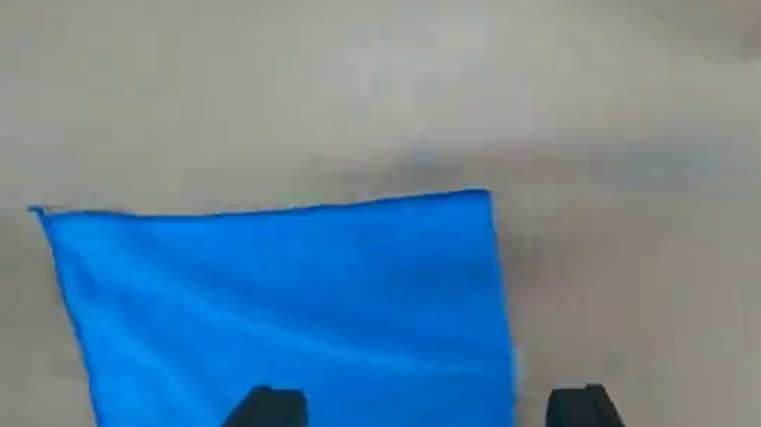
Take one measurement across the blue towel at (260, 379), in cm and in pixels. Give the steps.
Actual span ≈ 38.5 cm
Edges: (91, 387), (512, 368)
Span in the image = sqrt((512 - 91)^2 + (387 - 368)^2) = 421 px
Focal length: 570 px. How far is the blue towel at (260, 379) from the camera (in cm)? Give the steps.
Distance = focal length * actual span / span in the image = 570 * 38.5 / 421 = 52.1 cm
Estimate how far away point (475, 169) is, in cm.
48.9
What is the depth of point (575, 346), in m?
0.524
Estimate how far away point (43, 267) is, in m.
0.491
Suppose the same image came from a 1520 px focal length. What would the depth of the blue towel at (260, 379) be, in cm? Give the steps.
Distance = focal length * actual span / span in the image = 1520 * 38.5 / 421 = 139.0 cm
